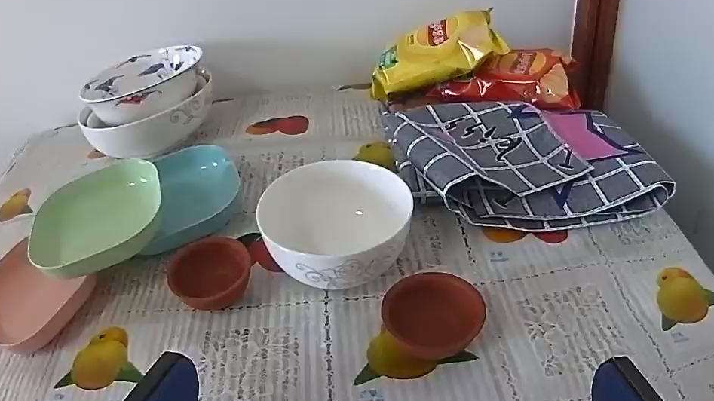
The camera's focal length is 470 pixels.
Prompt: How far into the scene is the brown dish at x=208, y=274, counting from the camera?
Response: 36.7 cm

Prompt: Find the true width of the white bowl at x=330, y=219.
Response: 11.9 cm

